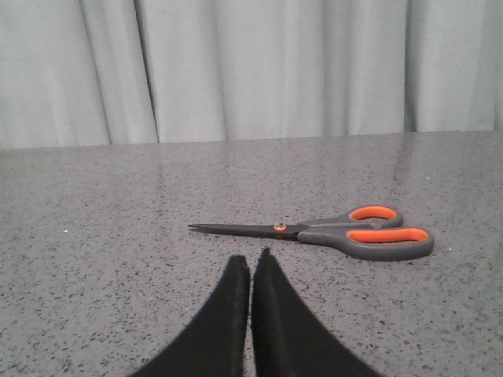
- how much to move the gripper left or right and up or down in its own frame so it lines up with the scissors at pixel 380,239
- Right 10.7 cm and down 9.0 cm.
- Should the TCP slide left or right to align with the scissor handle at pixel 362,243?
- Right.
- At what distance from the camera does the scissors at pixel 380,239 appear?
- 31.7 cm.
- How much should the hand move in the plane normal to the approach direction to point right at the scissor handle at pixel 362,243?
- Right 8.8 cm and down 8.4 cm.
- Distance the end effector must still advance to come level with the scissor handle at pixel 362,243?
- 16.2 cm.
